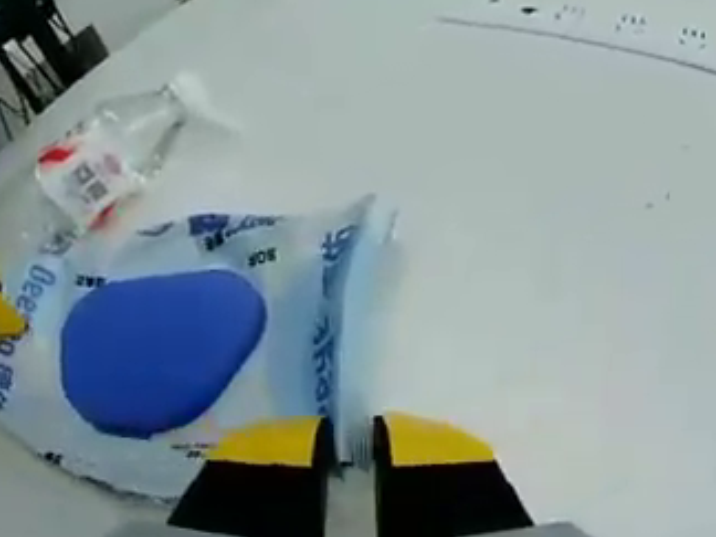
Input: Could you figure out which of the desk @ <604, 266> and the long white power strip @ <659, 47> is farther away?
Output: The long white power strip.
Input: how much further back is the bottle @ <107, 166> compared to the surface at <624, 279>
In inches, please. Roughly is fine.
Output: 4 inches.
Input: How much more remote from the camera is the surface at <27, 89> than the surface at <224, 398>? In inches, please. Roughly is fine.
Output: 40 inches.
Input: I want to know how far the surface at <560, 100> is from the camera. In inches, please. Roughly is fine.
Output: 8 inches.
Input: Work out whether the surface at <361, 314> or the surface at <447, 151> is the more distant one.
Output: The surface at <447, 151>.
Input: Say the depth of the surface at <396, 197>. In inches, please. Roughly is fine.
Output: 8 inches.
